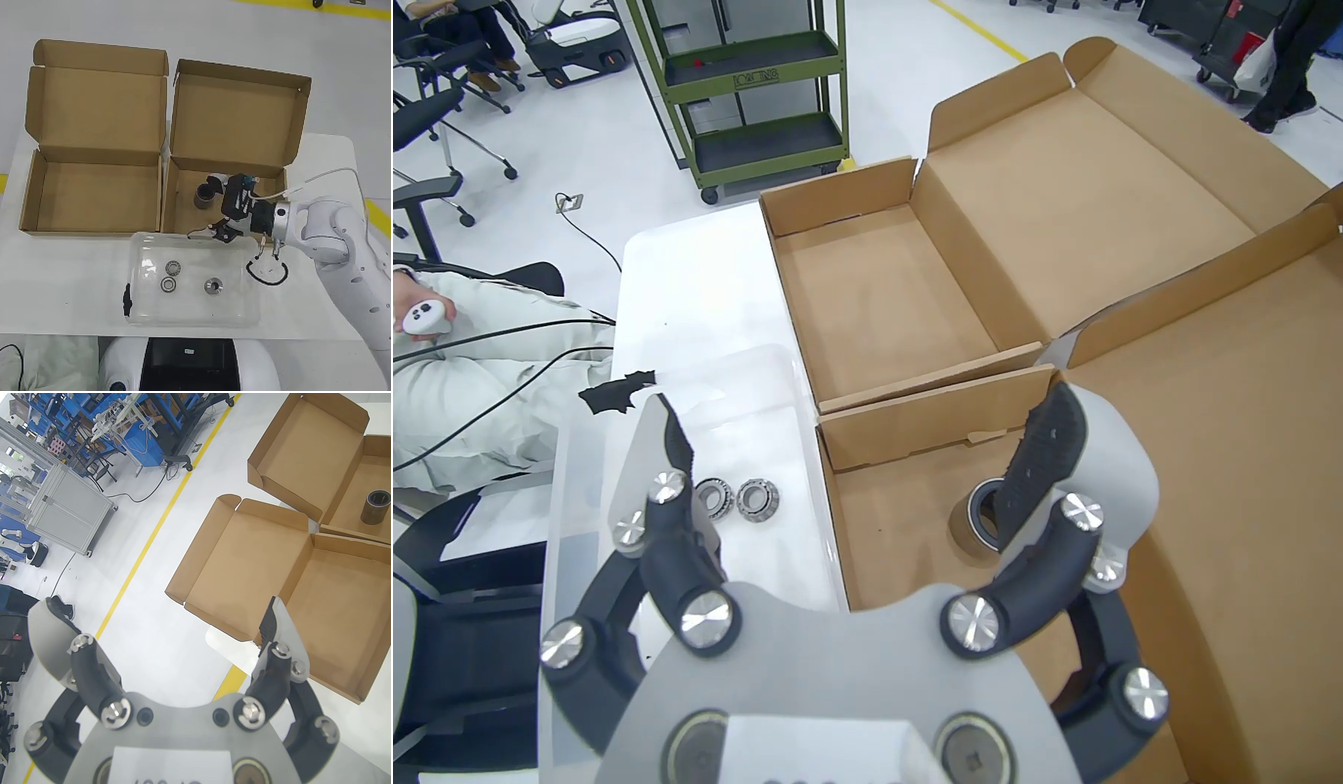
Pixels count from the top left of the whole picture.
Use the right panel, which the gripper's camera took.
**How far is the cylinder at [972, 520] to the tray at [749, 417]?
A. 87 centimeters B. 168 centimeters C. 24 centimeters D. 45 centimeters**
C. 24 centimeters

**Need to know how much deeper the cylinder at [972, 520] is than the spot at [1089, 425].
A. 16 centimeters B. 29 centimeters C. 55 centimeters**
A. 16 centimeters

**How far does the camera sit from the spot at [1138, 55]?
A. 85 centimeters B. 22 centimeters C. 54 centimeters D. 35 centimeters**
D. 35 centimeters

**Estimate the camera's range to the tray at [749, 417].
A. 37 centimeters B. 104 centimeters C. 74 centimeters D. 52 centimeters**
A. 37 centimeters

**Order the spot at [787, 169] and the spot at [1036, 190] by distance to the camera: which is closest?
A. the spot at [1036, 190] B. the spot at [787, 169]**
A. the spot at [1036, 190]

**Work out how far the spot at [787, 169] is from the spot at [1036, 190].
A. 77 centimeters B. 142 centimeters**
B. 142 centimeters

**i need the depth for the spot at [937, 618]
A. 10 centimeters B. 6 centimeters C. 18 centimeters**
B. 6 centimeters

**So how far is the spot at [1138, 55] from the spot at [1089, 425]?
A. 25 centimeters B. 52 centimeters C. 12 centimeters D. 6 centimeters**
B. 52 centimeters

